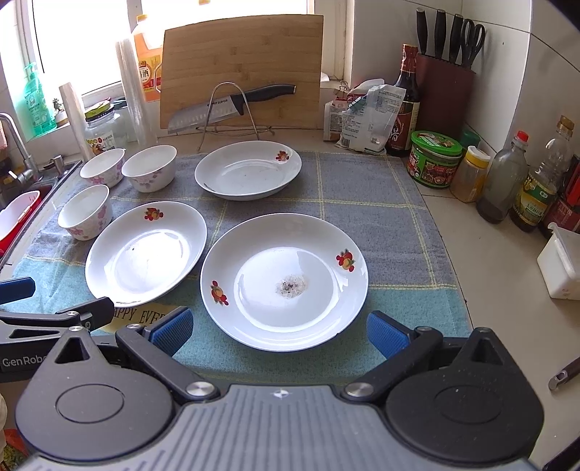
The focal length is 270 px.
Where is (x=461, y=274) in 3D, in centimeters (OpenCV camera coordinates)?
(24.6, 3.8, 30.7)

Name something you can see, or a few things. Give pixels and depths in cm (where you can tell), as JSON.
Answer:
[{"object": "white box", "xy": [562, 268]}, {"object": "smeared plate", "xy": [285, 281], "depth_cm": 30.6}]

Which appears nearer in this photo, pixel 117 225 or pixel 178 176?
pixel 117 225

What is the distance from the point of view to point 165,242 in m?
0.35

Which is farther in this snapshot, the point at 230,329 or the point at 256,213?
the point at 256,213

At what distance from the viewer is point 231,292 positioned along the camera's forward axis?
0.971 ft

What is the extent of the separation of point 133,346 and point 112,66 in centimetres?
93.9

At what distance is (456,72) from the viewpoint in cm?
35.1

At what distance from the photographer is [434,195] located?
1.394 ft

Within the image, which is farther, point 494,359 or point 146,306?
point 146,306

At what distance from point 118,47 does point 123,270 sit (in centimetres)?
48.4

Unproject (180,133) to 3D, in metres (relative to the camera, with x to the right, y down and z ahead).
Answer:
(-0.260, -0.293, 0.618)

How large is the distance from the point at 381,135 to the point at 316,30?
0.25 m

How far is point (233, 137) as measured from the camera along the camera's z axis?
1.901ft

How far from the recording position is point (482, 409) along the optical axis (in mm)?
39

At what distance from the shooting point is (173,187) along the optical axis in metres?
0.46

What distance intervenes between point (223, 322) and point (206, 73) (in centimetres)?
49.7

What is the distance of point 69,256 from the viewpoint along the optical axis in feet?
1.15
